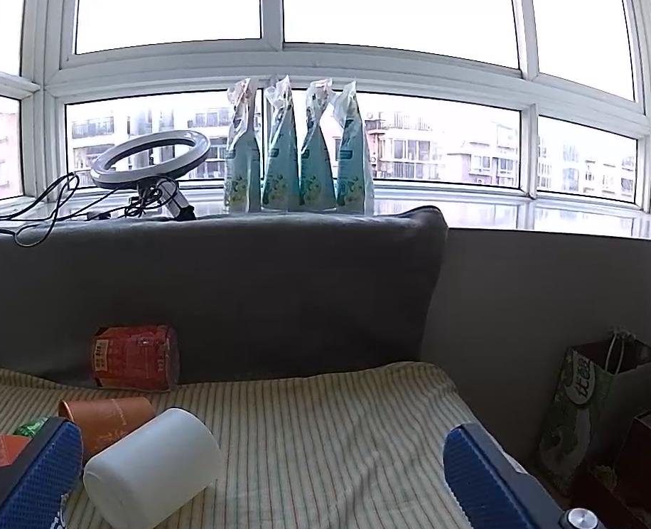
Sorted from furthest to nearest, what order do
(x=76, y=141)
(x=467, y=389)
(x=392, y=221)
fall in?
(x=76, y=141) > (x=467, y=389) > (x=392, y=221)

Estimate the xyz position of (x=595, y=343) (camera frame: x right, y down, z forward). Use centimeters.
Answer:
(50.7, 13.2, 69.2)

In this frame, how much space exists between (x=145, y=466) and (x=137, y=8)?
53.50 inches

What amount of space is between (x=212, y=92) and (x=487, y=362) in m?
1.09

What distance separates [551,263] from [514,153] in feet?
3.20

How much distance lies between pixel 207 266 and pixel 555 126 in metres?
1.47

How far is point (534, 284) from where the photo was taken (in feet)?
2.09

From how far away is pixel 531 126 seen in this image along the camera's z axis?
140.3 cm

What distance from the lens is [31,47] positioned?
1.02m

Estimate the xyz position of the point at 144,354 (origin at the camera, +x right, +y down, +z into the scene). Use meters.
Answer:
(-0.207, 0.103, 0.468)

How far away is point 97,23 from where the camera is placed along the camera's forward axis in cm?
110.4

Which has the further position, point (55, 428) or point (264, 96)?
point (264, 96)

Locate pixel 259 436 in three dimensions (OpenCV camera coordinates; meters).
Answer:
(-0.064, 0.174, 0.416)

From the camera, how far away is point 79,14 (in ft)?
3.54

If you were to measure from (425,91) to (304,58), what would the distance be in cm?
39.9

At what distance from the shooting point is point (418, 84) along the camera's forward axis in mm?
1312

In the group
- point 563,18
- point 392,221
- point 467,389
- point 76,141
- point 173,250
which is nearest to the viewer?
point 173,250

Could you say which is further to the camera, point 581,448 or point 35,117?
point 35,117

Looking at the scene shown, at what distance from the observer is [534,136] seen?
4.616 ft

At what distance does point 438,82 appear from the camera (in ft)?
4.32

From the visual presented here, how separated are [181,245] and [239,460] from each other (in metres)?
0.28

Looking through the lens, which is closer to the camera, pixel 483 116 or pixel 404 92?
pixel 404 92

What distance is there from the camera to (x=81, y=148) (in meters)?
1.22
